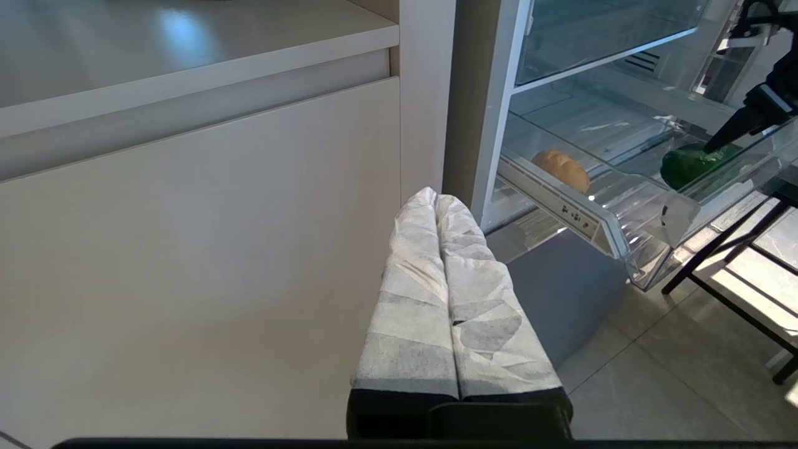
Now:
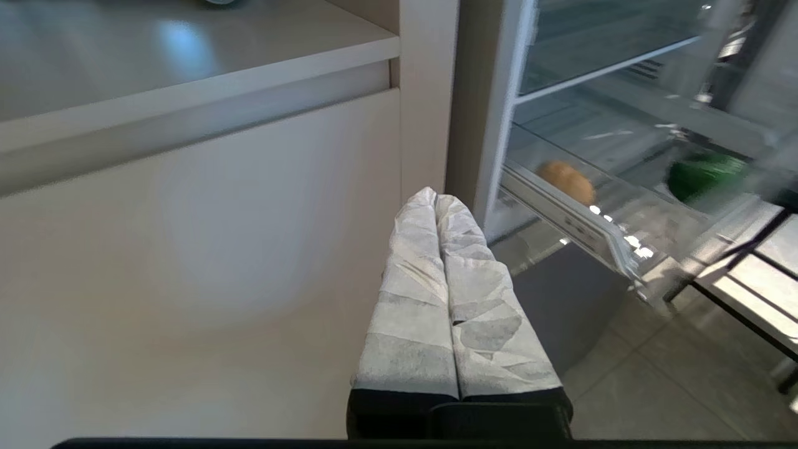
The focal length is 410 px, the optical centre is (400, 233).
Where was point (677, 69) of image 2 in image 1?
[675, 61]
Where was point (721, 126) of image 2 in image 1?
[718, 117]
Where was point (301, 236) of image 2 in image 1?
[301, 224]
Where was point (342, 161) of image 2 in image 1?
[342, 149]
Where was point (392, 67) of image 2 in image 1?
[392, 55]
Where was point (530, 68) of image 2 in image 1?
[528, 58]
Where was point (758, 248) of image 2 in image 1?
[756, 241]
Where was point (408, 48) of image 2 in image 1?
[407, 36]
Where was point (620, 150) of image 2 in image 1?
[618, 141]
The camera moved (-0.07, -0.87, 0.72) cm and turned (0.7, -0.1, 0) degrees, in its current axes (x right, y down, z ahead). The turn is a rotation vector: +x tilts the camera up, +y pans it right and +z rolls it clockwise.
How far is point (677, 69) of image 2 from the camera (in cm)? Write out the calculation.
Same point in image 1: (675, 61)
Lens distortion: small
Corrected for the turn = (675, 61) rotated by (-0.7, 0.1, 0) degrees = (675, 67)
Shift in x = 675 - 677 = -2 px, too small to triangulate
Depth ≈ 78.1 cm
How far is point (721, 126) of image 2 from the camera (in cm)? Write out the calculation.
Same point in image 1: (718, 117)
Lens distortion: small
Corrected for the turn = (718, 117) rotated by (-0.7, 0.1, 0) degrees = (718, 122)
Shift in y = 122 - 126 = -4 px, too small to triangulate
Depth ≈ 73.4 cm
